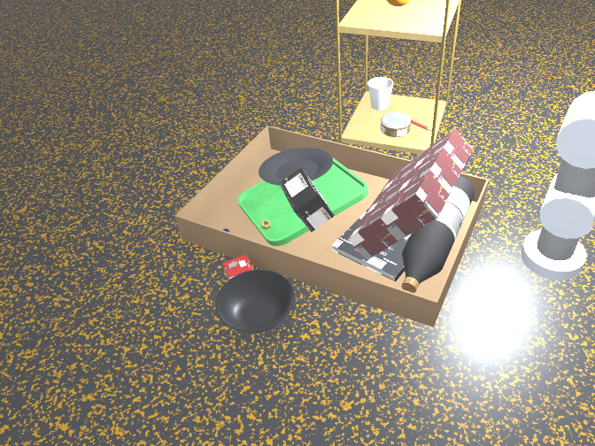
1. If I'm looking through this camera, how far away is the bowl at pixel 255,301?
A: 1.078 metres
B: 0.575 metres
A
2. Compare the depth of the plate at pixel 293,161 and the point at 444,234. Which is farther?
A: the point at 444,234
B: the plate at pixel 293,161
B
3. Taking depth into account, what's the distance between the bowl at pixel 255,301 and the plate at pixel 293,161?
A: 0.418 metres
B: 0.103 metres
C: 0.208 metres
D: 0.843 metres
A
4. Say the depth of the bottle at pixel 436,238.
A: 1.040 metres
B: 0.490 metres
A
